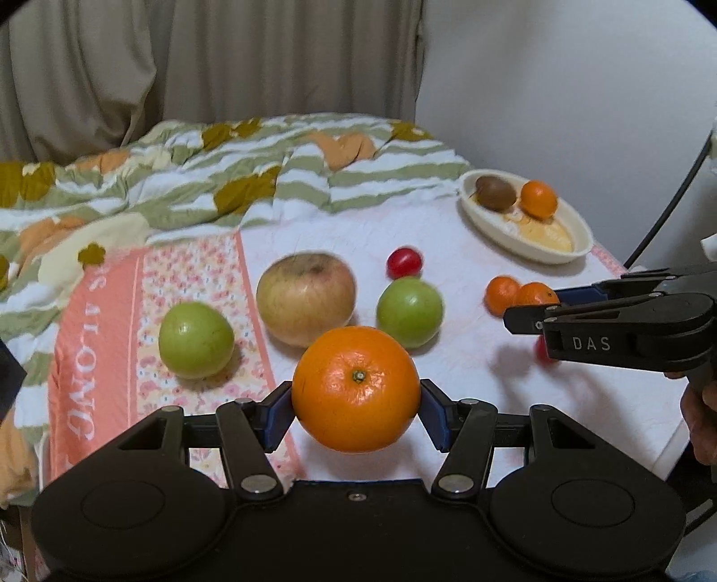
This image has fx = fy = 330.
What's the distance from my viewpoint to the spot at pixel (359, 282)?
About 30.6 centimeters from the camera.
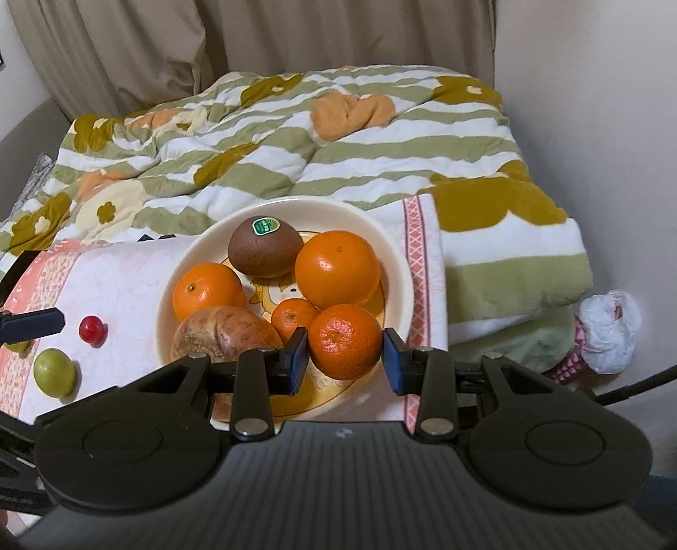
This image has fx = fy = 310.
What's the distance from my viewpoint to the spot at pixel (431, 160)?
About 61.0 centimeters from the camera.
